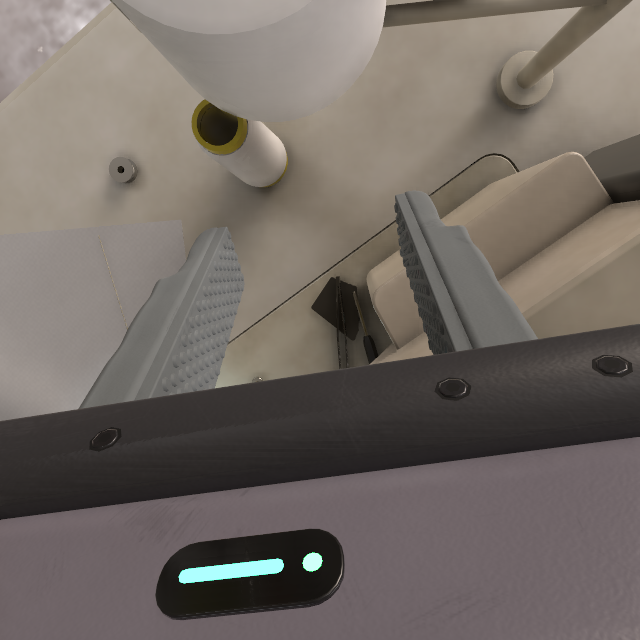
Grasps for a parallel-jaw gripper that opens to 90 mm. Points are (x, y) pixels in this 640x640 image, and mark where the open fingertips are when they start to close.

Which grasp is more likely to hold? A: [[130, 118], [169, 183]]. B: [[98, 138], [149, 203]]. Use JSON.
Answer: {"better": "B", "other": "misses"}

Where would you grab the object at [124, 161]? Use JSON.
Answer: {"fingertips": [[119, 195], [130, 146]]}

